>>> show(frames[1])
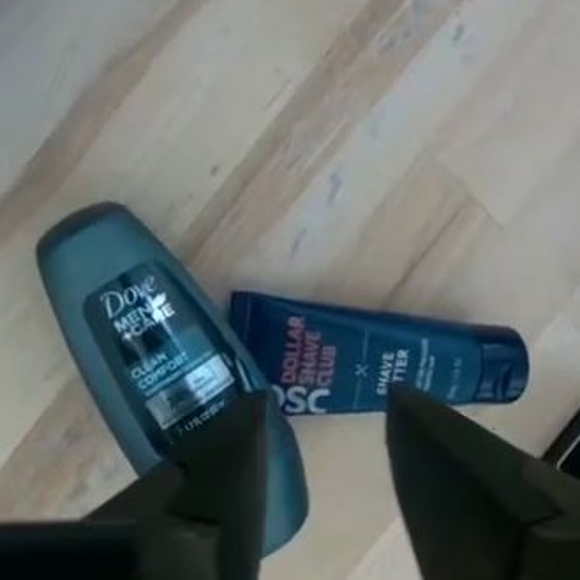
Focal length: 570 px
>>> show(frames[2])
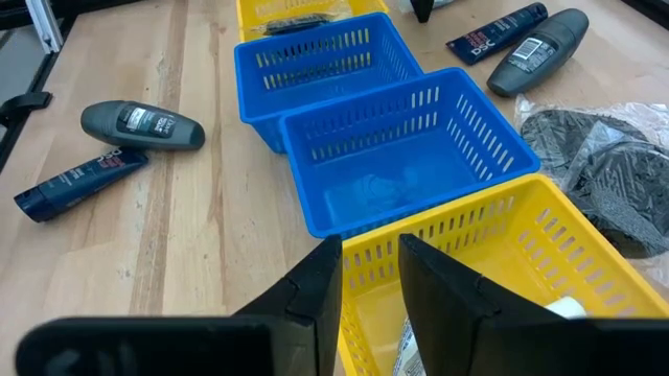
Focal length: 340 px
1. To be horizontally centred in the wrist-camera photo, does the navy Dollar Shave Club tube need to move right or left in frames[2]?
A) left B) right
B
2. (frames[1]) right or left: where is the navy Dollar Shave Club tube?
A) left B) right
B
